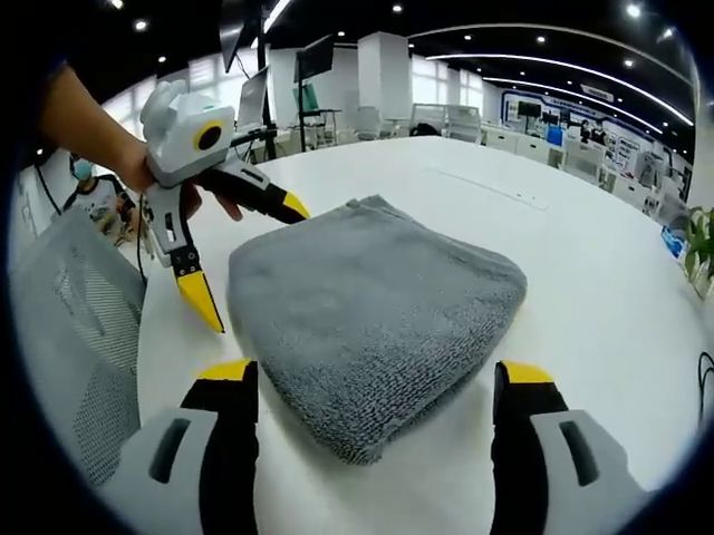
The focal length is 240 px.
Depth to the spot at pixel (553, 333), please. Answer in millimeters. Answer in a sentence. From where the picture was taken, the spot at pixel (553, 333) is about 140mm away.
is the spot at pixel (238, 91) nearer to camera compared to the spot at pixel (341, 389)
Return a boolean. False
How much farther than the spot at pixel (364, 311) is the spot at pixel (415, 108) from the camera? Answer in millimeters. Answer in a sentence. Along the depth axis, the spot at pixel (415, 108) lies beyond the spot at pixel (364, 311) by 2458mm.
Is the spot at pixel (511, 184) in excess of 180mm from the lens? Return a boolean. True
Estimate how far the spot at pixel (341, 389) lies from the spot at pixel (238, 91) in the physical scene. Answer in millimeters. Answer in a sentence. Measured point to point, the spot at pixel (238, 91) and the spot at pixel (341, 389) are 5106mm apart.
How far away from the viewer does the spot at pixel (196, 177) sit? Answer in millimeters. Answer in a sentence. The distance between the lens and the spot at pixel (196, 177) is 174mm.
